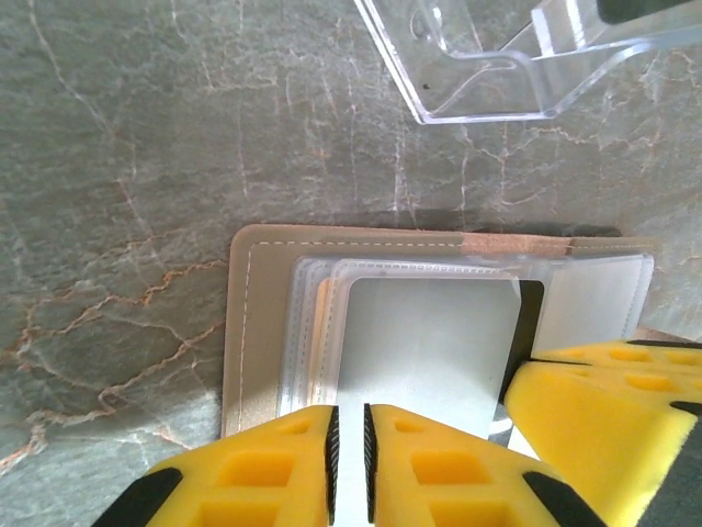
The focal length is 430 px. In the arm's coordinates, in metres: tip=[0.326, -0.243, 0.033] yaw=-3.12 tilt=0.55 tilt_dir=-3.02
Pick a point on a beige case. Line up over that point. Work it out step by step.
Beige case: at (267, 251)
Where the gripper would land: (319, 386)
Error right in the picture ≈ -0.008 m
Error up in the picture ≈ 0.035 m
Picture right, in the arm's axes = (cos(yaw), sin(yaw)) = (cos(-3.12), sin(-3.12)) = (-1.000, -0.022)
Picture up, in the arm's axes = (-sin(yaw), cos(yaw)) = (0.022, -1.000)
Move = error right * picture right + error up * picture up = -0.008 * (-1.000, -0.022) + 0.035 * (0.022, -1.000) = (0.009, -0.035) m
Target = tip + move = (0.326, -0.243) + (0.009, -0.035) = (0.335, -0.278) m
Length of the move = sqrt(0.009^2 + (-0.035)^2) = 0.036 m
Already lined up (within 0.02 m)? 0.036 >= 0.02, so no
